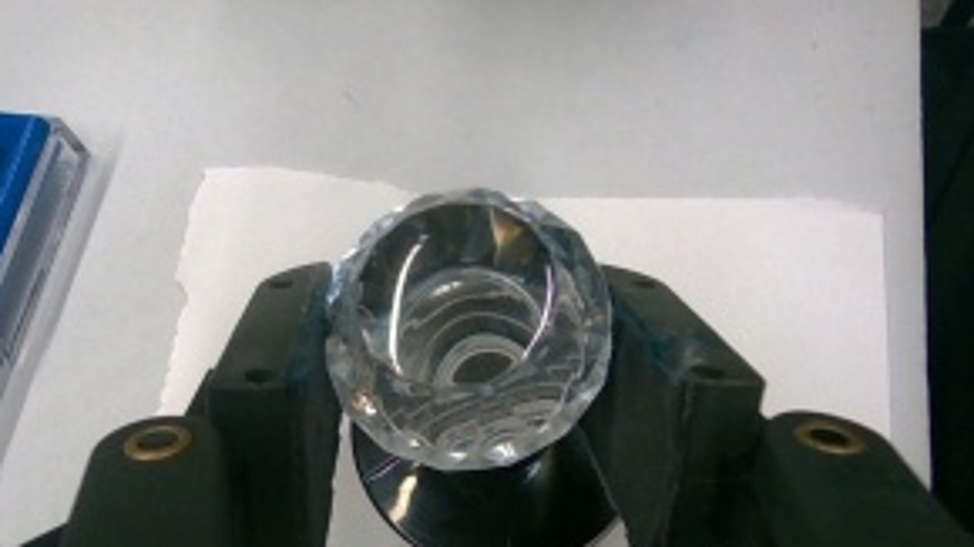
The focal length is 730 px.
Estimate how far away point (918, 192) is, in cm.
14.5
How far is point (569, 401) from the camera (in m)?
0.095
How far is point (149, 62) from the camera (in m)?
0.186
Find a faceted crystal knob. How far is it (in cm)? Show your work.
Location: (471, 310)
Endpoints: (330, 330), (609, 330)
Size in pixels = 609 − 330 = 279 px
Actual size ≈ 3.7 cm
Distance from the camera = focal length × actual size ÷ size in pixels = 730 × 3.7 ÷ 279 = 9.7 cm
